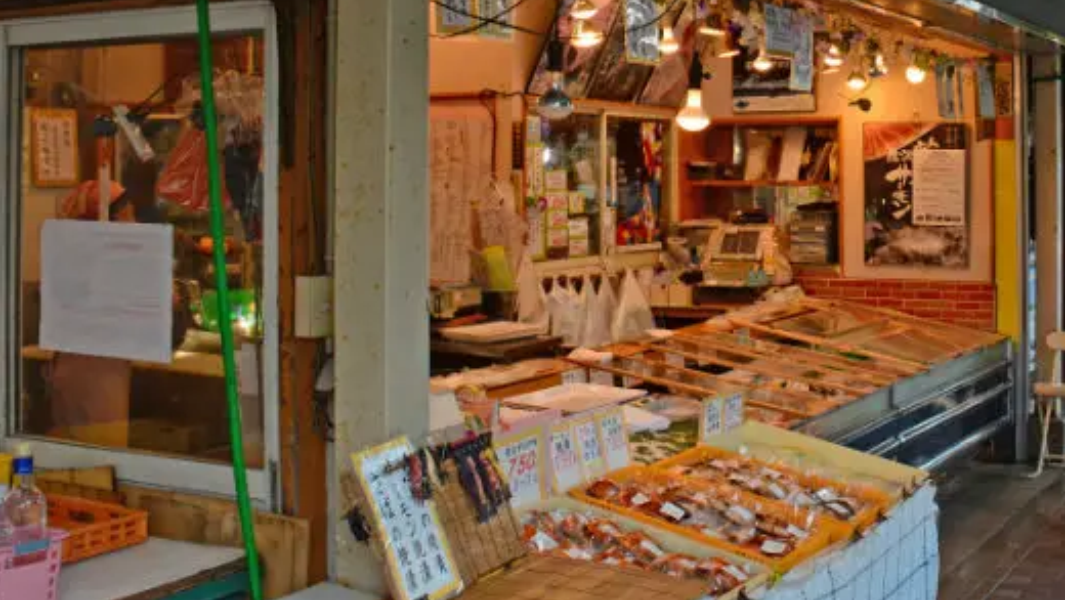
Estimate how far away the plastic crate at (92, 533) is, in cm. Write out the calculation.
Endpoints: (50, 524), (148, 524)
Physical size ≈ 29.3 cm
Size in the image = 148 − 50 = 98 px
Focal length ≈ 1390 px
Distance = focal length × physical size ÷ size in the image = 1390 × 29.3 ÷ 98 = 415.6 cm
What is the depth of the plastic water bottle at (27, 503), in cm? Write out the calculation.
Endpoints: (16, 453), (34, 542)
Physical size ≈ 23.9 cm
Size in the image = √((34 − 16)² + (542 − 453)²) = 91 px
Distance = focal length × physical size ÷ size in the image = 1390 × 23.9 ÷ 91 = 365.1 cm
